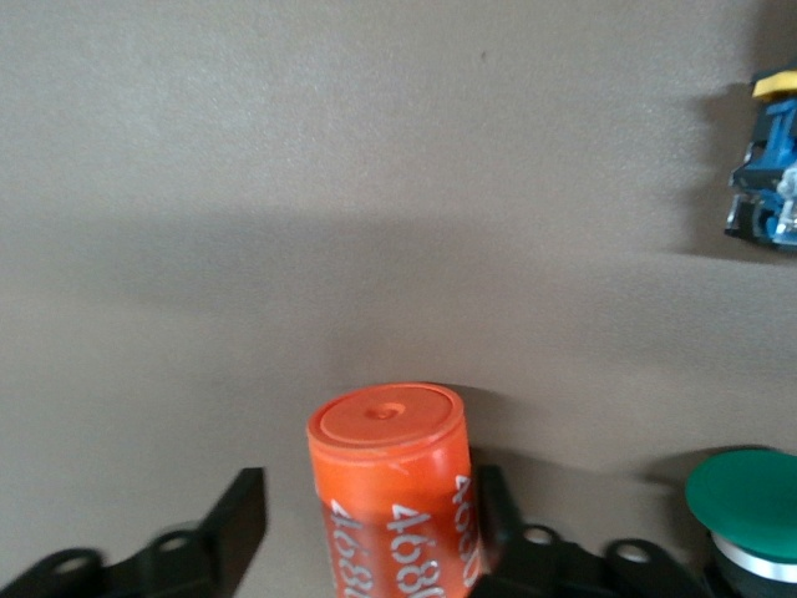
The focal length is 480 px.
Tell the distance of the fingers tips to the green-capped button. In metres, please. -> 0.110 metres
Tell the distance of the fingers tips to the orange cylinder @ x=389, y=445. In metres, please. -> 0.051 metres
